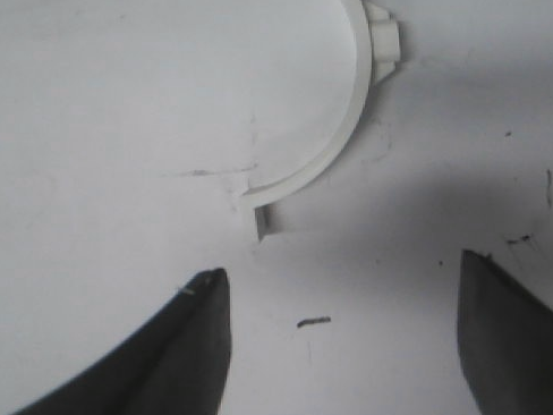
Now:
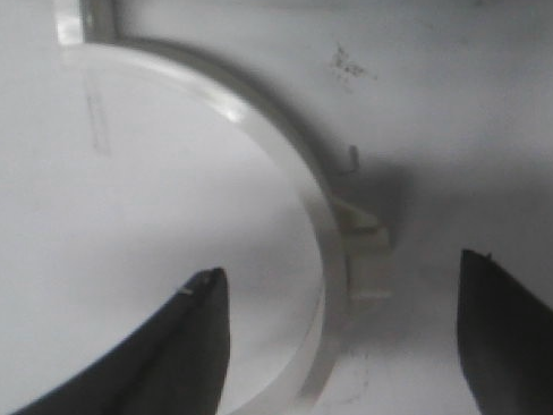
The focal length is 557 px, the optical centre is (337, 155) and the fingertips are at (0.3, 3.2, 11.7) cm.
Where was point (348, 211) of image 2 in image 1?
[371, 9]
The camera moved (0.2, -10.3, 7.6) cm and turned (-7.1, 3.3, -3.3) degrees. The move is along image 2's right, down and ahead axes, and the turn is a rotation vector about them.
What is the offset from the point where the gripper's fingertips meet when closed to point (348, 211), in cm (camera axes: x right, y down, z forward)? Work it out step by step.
Same point in image 1: (371, 9)
Lens distortion: small
Without the rotation = (371, 9) rotated by (7.1, -3.3, 3.3) degrees = (350, -66)
Parallax in y = -66 - 211 = -277 px
Pixels from centre = -66 - 155 = -221 px
Depth = (focal length * move down - pixels from centre * move ahead) / parallax = (557 * (-10.3) - (-221) * 7.6) / (-277) = (-5737.1 - (-1679.6)) / (-277) = -4057.5 / (-277) = 14.6 cm
Right of the camera = (x - centre x) * depth / focal length = (348 - 337) * 14.6 / 557 = 0.3 cm
Down from the camera = (y - centre y) * depth / focal length = (211 - 155) * 14.6 / 557 = 1.5 cm
From the fingertips = (right, down, depth) - fingertips = (0.3, 1.5, 14.6) - (0.3, 3.2, 11.7) = (0.0, -1.7, 2.9) cm
Would closing now pinch that exact spot? no
